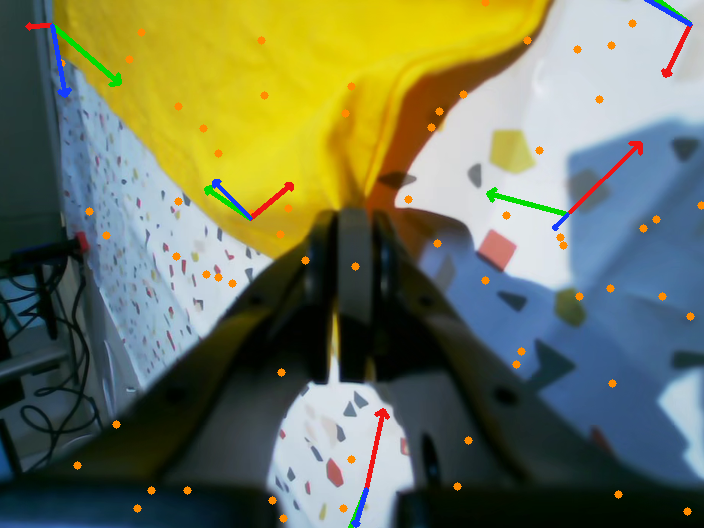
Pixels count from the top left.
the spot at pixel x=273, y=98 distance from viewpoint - 6.6 inches.
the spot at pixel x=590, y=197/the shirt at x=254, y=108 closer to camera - The spot at pixel x=590, y=197.
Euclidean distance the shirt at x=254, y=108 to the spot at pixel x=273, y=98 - 0.7 inches.
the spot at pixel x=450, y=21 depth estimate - 4.0 inches.
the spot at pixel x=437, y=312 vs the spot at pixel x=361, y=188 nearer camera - The spot at pixel x=437, y=312.
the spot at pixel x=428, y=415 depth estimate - 3.1 inches.
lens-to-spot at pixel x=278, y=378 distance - 3.5 inches.
